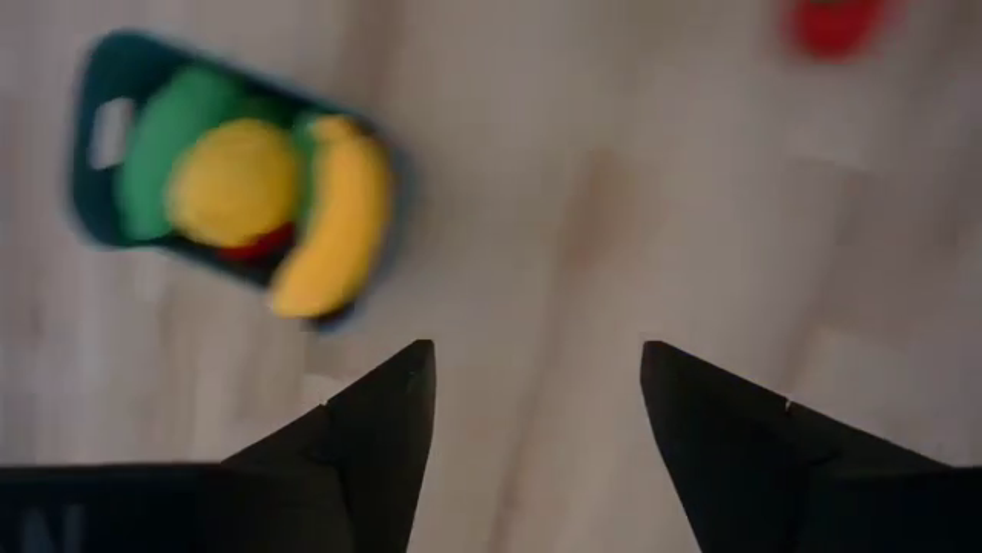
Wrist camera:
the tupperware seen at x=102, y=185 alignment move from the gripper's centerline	Left: 20.5 cm and up: 1.7 cm
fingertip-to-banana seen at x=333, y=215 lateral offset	Left: 7.9 cm
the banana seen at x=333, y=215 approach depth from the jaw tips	11.0 cm
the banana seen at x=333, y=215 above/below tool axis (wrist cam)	Up: 0.9 cm
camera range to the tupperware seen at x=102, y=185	24.3 cm
